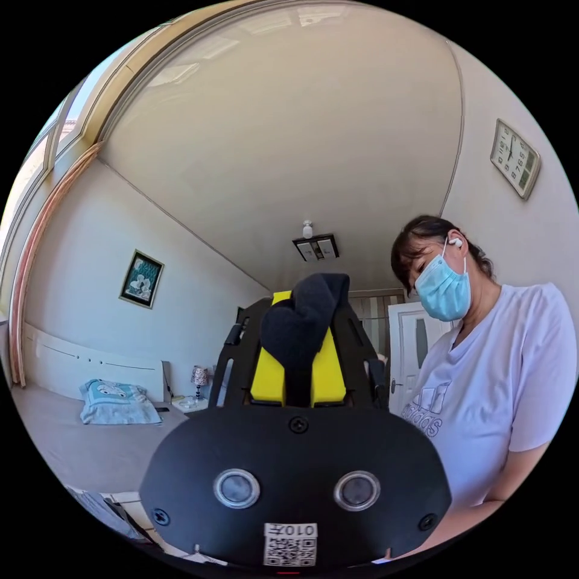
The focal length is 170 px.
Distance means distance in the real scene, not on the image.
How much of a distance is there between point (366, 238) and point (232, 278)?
8.702ft

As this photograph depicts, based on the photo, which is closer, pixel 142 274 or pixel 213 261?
pixel 142 274

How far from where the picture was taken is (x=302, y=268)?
344.9cm

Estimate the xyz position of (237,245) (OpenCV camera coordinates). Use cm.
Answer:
(-93.7, -88.2, 281.8)

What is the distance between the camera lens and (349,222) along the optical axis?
2.14m

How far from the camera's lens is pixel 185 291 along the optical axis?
236.4cm

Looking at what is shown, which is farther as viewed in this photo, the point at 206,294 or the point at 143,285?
the point at 206,294

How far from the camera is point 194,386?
2182mm

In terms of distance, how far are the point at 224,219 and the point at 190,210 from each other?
53.0 centimetres

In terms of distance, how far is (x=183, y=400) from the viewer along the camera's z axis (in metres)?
1.81

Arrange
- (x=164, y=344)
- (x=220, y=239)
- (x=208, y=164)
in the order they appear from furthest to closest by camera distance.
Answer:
(x=220, y=239) > (x=164, y=344) > (x=208, y=164)

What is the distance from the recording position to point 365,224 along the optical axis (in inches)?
83.99

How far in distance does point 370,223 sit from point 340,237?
1.657 ft

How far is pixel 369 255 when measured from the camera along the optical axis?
2.80 metres

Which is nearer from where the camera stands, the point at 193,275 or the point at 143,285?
the point at 143,285

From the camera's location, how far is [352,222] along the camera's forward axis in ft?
6.97

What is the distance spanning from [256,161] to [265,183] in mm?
289

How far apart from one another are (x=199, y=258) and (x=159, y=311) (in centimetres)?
115.9

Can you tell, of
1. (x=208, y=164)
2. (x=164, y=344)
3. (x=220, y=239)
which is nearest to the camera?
(x=208, y=164)

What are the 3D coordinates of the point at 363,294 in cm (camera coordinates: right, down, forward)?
(204.7, -4.1, 452.7)

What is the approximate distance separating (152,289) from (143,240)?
0.69 metres

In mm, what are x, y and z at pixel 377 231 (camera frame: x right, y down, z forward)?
(1296, -944, 2229)

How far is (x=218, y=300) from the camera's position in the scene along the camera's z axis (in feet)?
9.84
